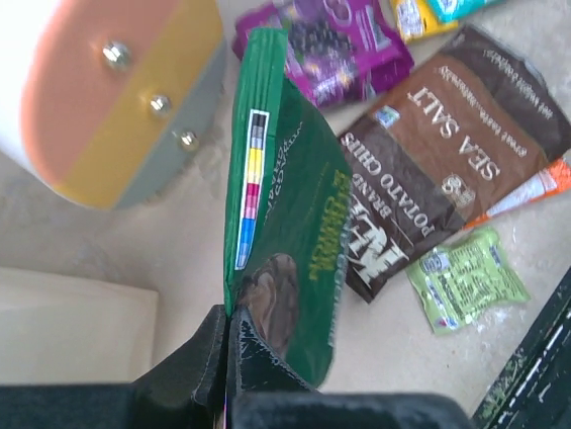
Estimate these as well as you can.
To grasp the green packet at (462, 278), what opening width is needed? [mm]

Something like 96mm.

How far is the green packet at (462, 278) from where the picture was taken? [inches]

Depth: 16.1in.

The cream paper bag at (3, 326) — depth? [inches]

It's roughly 9.9in from the lens.

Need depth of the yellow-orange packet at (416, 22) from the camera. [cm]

43.9cm or so.

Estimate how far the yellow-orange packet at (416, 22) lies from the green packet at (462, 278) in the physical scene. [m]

approx 0.289m

